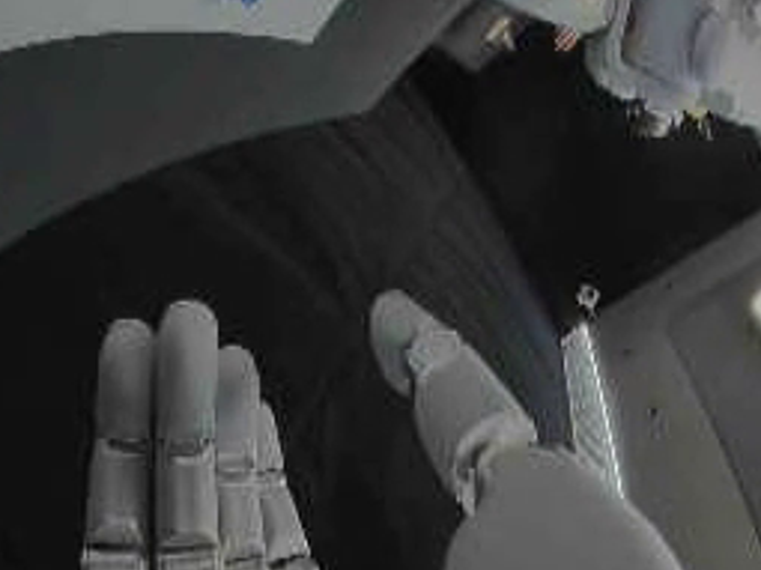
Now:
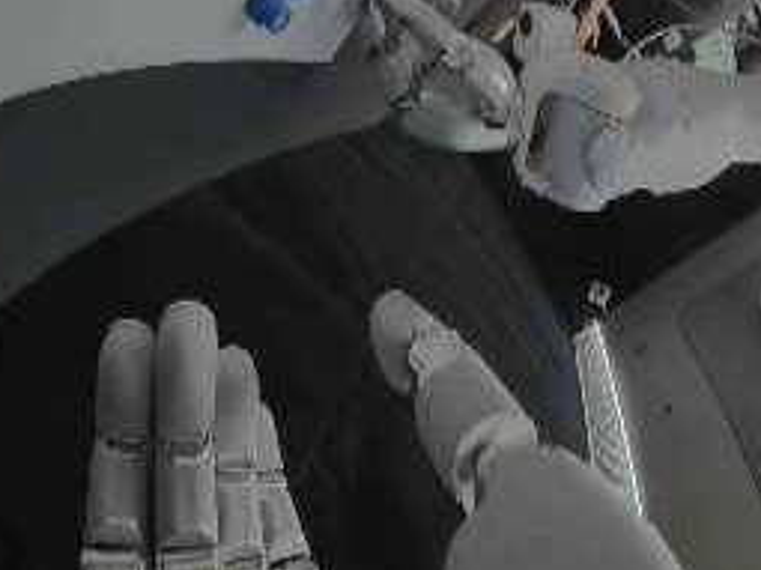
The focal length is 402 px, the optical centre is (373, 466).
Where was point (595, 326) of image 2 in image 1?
[583, 329]
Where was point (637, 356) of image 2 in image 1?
[624, 360]
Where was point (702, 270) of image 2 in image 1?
[691, 275]
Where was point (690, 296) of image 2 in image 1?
[679, 301]
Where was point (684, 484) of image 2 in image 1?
[669, 488]
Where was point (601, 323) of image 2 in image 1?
[589, 326]
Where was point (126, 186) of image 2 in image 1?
[100, 156]
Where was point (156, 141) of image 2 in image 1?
[131, 111]
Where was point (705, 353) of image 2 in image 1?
[693, 358]
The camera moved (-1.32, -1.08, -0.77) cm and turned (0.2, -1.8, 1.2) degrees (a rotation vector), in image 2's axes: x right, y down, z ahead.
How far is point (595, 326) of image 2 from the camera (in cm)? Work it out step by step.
In image 1: (583, 329)
Lens distortion: too large to triangulate
Estimated depth ≈ 233.5 cm
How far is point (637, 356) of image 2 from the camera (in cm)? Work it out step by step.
In image 1: (624, 360)
Lens distortion: too large to triangulate
Estimated depth ≈ 203.1 cm
